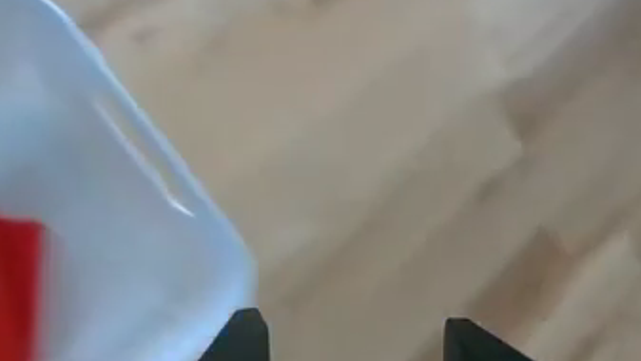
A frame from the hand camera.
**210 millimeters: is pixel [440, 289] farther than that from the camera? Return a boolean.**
true

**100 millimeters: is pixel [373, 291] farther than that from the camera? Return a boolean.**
true

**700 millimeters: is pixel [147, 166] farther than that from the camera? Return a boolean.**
false

